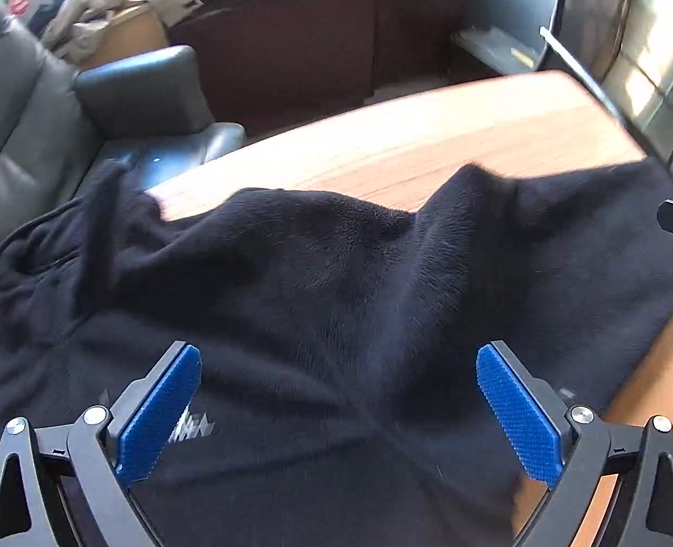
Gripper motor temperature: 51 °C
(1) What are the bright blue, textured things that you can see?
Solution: The pads on my gripper's fingers.
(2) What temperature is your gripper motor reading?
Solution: My gripper motor is reading 51 °C.
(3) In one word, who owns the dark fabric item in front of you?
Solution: Unknown
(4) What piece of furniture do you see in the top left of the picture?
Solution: A padded armchair.
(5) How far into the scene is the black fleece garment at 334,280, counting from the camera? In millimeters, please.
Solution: 219
